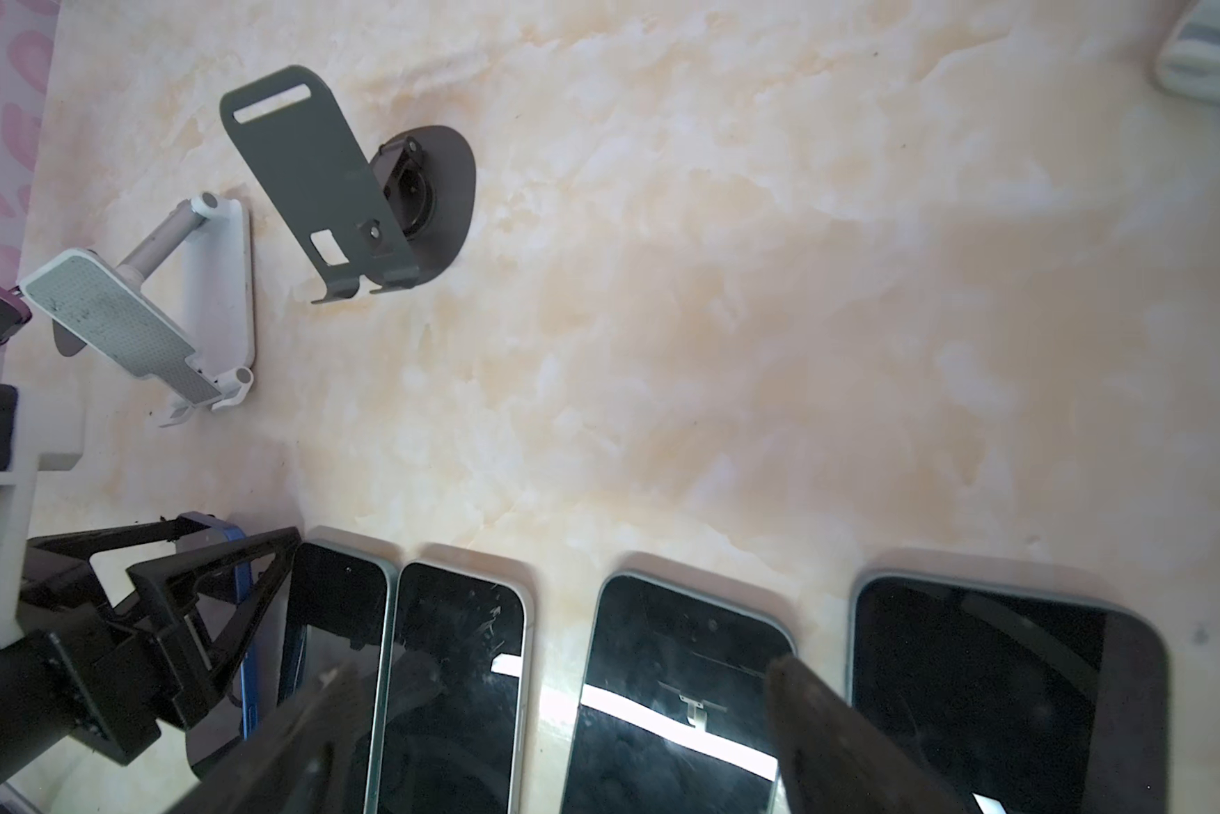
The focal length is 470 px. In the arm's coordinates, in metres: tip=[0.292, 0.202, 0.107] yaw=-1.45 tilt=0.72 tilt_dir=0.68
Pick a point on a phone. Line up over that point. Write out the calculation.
Phone: at (671, 767)
Spot straight below the gripper: (654, 593)
Offset right in the image ≈ 0.003 m
Offset up in the image ≈ -0.057 m
Image right, in the arm's axes = (cos(yaw), sin(yaw)) = (cos(-1.45), sin(-1.45)) = (0.121, -0.993)
Image up, in the arm's axes = (-sin(yaw), cos(yaw)) = (0.993, 0.121)
Move = offset right × image right + offset up × image up = 0.003 × (0.121, -0.993) + (-0.057) × (0.993, 0.121) = (-0.056, -0.010) m
New position = tip + move = (0.292, 0.202) + (-0.056, -0.010) = (0.236, 0.192) m
Length of the move = √((-0.056)² + (-0.010)²) = 0.057 m
Lined up to begin with (within 0.02 m)? 0.057 ≥ 0.02, so no
